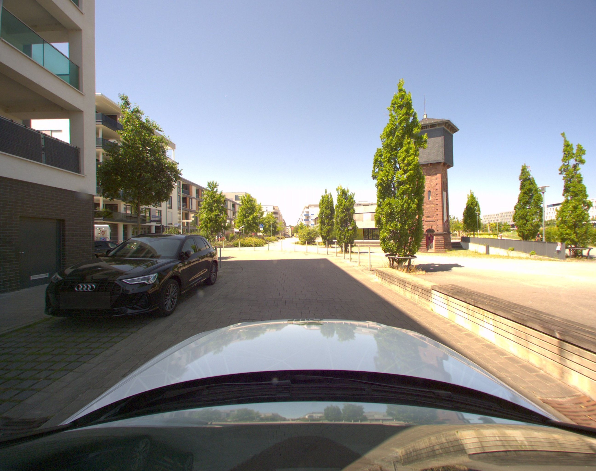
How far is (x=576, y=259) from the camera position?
474 inches

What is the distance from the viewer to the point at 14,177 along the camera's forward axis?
233 inches

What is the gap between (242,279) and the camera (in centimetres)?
787

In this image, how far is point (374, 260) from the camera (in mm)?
12833

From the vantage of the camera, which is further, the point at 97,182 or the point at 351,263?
the point at 351,263

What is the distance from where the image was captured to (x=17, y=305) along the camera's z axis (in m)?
4.67

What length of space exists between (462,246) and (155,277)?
151ft

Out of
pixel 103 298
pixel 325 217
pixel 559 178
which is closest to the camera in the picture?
pixel 103 298

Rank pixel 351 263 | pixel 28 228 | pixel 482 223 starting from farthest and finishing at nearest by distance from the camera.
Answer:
pixel 482 223, pixel 351 263, pixel 28 228

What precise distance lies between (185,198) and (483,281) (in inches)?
2046

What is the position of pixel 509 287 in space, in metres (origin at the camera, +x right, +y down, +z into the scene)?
(6.04, 1.53, 6.49)

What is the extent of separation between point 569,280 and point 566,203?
901 cm

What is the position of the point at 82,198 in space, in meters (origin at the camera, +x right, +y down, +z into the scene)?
(-7.80, -1.24, 7.90)

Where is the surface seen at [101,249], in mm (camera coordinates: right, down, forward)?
(-3289, 243, 3647)

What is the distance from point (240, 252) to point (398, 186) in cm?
1586

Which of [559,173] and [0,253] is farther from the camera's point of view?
[559,173]

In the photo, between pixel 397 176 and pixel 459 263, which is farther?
pixel 459 263

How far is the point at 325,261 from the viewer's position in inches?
500

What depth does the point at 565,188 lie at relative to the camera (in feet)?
42.5

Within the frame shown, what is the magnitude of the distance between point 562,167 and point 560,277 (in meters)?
9.39

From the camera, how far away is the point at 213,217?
29168mm

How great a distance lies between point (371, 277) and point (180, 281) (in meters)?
5.99

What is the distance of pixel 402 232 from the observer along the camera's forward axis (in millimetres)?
8677
